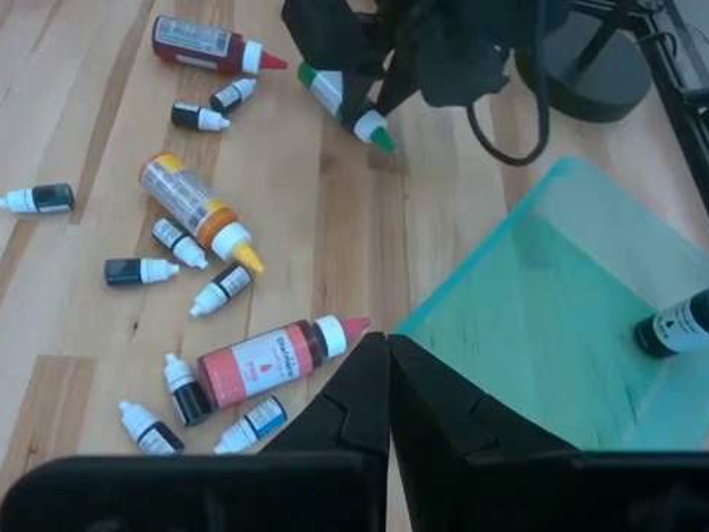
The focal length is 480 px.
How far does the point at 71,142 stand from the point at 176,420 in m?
0.244

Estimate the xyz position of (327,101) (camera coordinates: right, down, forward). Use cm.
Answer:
(-2.6, -15.2, 44.2)

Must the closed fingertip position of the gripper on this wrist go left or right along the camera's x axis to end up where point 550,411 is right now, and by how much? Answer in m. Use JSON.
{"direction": "right", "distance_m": 0.140}

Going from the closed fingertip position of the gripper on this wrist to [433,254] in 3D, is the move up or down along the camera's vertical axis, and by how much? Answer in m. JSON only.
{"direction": "up", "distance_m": 0.029}

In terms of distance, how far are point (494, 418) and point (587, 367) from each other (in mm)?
367

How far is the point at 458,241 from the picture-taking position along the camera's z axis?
42.0 cm

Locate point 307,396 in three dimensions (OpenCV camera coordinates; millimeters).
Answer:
(-32, 90, 331)

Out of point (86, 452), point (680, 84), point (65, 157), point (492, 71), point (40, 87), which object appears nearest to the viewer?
point (86, 452)

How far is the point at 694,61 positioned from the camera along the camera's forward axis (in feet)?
7.375

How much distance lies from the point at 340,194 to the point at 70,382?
247 millimetres

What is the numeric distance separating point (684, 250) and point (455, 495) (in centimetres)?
40.6

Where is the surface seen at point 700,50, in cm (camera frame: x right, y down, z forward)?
(164.4, -102.2, 231.8)

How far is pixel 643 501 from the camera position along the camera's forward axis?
0.119 ft

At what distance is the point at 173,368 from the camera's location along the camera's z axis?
0.307m

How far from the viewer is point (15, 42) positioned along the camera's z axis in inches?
16.50

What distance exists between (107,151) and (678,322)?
47.0cm

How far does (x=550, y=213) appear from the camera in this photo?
0.447 metres

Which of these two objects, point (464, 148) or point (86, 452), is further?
point (464, 148)

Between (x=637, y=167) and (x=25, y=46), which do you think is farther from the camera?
(x=637, y=167)

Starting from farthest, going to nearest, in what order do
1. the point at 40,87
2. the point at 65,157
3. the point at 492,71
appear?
the point at 40,87, the point at 65,157, the point at 492,71

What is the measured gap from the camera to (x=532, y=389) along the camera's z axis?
1.212 feet

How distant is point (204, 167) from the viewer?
0.399 m

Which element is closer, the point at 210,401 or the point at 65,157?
the point at 210,401

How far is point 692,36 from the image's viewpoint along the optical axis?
236.7cm

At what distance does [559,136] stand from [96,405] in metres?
0.489

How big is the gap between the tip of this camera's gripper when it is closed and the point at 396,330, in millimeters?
238

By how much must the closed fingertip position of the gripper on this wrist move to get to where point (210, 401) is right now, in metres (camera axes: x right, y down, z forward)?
(-0.099, 0.066, 0.192)
